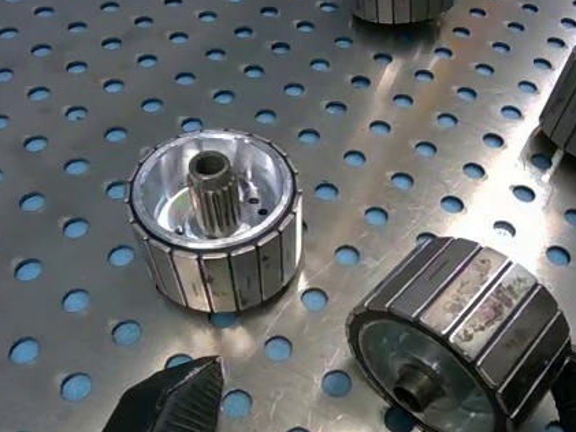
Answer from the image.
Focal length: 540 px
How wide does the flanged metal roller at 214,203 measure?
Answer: 3.3 centimetres
